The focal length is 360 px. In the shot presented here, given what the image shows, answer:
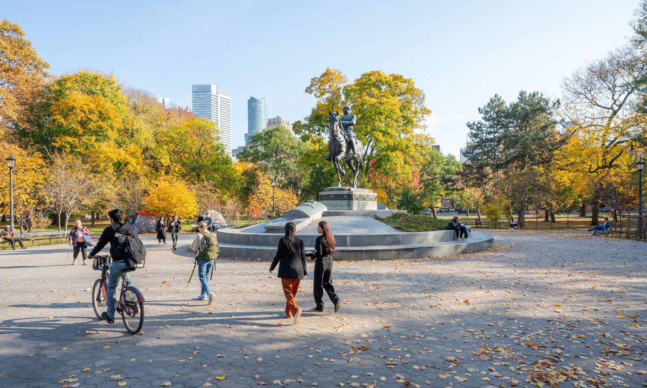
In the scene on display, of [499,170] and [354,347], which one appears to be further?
[499,170]

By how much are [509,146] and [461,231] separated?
2331 cm

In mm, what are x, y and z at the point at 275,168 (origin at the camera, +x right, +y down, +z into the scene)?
(-6712, -3511, 49844)

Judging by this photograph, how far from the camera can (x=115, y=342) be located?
489 centimetres

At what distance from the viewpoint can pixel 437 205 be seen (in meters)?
49.6

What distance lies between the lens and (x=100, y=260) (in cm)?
559

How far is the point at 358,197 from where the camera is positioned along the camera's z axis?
1858cm

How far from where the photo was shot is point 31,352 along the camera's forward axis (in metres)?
4.51

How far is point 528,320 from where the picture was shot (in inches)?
236

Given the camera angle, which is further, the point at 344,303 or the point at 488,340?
the point at 344,303

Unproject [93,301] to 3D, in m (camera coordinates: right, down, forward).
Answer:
(-3.78, 1.77, 5.89)

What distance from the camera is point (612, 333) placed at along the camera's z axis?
5328 mm

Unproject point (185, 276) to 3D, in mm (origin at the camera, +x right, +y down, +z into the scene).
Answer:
(-3752, 2236, 9750)

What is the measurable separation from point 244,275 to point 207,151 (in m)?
31.3

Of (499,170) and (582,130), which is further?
(499,170)

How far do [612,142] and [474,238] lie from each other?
1931 cm

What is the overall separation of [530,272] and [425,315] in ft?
19.3

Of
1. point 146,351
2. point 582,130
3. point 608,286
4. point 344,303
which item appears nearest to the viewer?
point 146,351

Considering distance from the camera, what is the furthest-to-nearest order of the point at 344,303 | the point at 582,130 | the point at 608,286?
1. the point at 582,130
2. the point at 608,286
3. the point at 344,303

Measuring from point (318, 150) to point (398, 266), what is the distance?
2108 cm

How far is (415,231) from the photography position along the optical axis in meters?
14.9

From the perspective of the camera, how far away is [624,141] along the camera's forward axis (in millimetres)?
26297

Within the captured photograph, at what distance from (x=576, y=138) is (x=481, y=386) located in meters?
34.8
